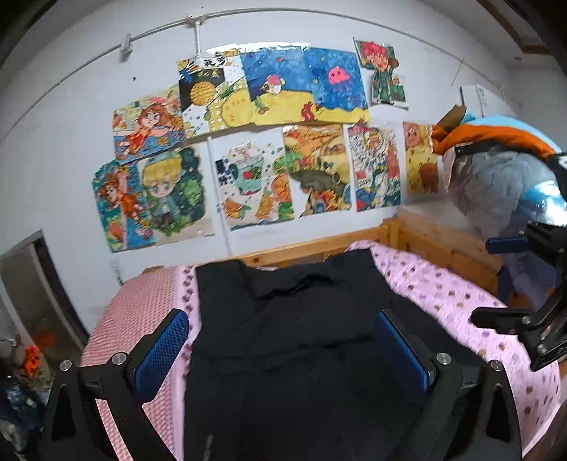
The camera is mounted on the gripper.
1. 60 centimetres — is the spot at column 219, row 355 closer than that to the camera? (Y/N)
Y.
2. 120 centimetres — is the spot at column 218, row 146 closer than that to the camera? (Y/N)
Y.
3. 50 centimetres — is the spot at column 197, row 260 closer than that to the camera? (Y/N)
N.
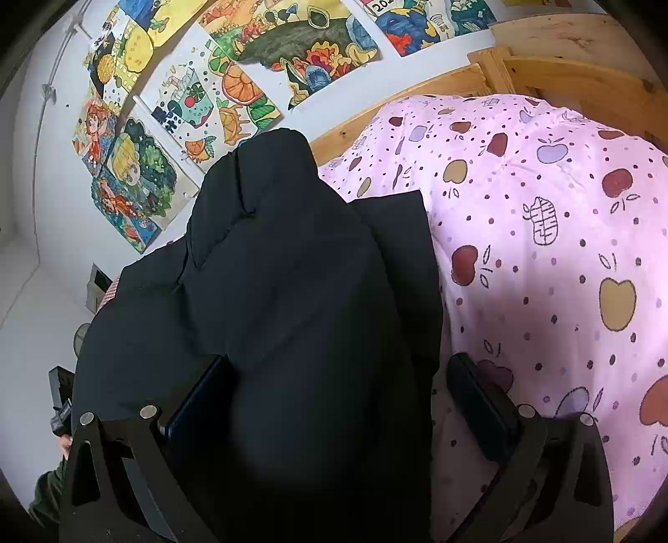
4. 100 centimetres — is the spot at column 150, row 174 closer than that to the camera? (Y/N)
Y.
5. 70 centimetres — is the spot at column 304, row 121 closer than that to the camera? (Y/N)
Y.
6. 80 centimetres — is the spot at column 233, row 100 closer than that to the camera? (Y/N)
Y.
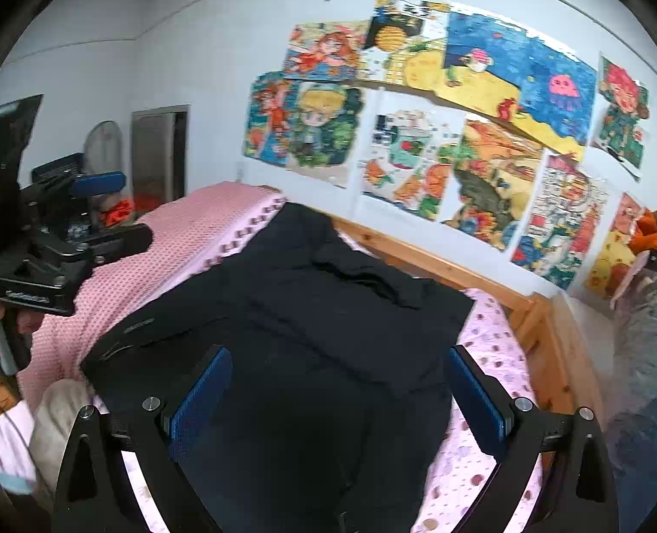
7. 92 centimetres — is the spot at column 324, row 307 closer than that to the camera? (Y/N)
Y.
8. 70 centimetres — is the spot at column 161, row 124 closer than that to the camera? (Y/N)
N.
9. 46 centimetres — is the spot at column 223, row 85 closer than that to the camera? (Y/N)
N.
